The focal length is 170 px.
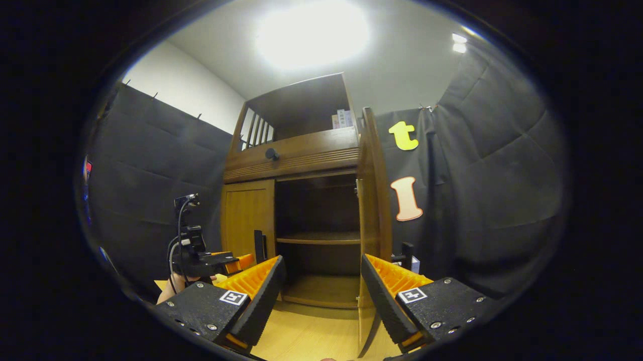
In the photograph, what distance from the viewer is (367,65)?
140.1 cm

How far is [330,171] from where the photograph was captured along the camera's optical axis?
47.1 centimetres

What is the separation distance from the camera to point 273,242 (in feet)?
1.512

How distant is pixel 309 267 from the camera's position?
29.78 inches

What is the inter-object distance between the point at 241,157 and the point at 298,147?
0.261 metres

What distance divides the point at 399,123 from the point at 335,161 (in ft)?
3.255

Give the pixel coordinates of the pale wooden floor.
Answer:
[311,333]

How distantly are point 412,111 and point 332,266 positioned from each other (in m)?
1.416

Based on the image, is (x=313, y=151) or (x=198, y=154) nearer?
(x=313, y=151)

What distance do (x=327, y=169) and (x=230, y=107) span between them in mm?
1961

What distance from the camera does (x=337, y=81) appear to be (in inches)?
25.37

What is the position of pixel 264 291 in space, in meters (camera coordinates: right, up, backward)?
(-0.039, -0.082, -0.080)

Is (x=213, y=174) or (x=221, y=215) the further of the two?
(x=213, y=174)

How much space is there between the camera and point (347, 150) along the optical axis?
1.516ft

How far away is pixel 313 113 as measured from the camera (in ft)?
2.959

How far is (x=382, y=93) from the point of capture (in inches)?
56.92

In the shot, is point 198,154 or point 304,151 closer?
point 304,151

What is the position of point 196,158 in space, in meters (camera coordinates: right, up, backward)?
(-1.087, 0.256, -1.056)
